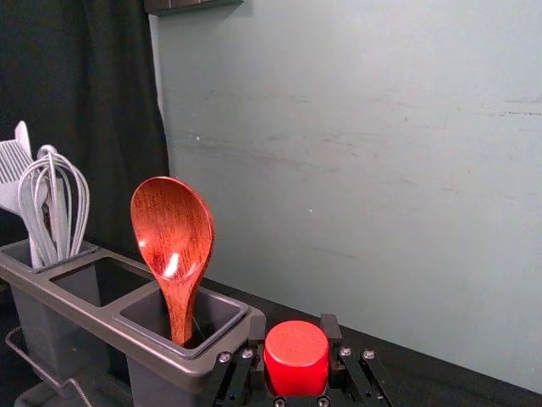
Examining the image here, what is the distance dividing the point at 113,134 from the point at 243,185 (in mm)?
351

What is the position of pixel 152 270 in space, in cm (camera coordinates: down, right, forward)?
(4.4, -7.7, 21.8)

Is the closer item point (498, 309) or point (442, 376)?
point (442, 376)

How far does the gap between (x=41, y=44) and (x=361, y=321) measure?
0.928 m

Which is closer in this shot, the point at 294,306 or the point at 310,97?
the point at 310,97

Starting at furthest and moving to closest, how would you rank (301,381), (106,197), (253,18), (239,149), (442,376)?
1. (106,197)
2. (239,149)
3. (253,18)
4. (442,376)
5. (301,381)

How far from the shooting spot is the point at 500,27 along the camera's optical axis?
0.508m

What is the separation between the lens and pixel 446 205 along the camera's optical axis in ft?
2.020

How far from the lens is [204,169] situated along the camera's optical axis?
881 mm

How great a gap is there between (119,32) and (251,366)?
87.2 centimetres

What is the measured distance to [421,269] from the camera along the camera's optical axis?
672 millimetres

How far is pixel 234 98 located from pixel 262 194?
0.235 meters

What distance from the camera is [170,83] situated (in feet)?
2.810

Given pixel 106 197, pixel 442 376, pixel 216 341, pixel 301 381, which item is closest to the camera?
pixel 301 381

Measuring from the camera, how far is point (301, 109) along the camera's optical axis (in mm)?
703

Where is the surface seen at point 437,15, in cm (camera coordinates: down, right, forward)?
(-30.9, 27.4, 54.2)

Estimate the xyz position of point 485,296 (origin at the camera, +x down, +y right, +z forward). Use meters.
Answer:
(0.174, 0.408, 0.625)

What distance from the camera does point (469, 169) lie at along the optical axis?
1.905ft

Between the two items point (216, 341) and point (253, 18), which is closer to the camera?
point (216, 341)

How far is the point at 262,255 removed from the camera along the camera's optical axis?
0.867 metres

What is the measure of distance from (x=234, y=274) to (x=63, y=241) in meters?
0.697

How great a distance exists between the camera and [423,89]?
1.910 ft

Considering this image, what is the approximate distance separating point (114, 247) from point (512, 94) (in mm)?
778
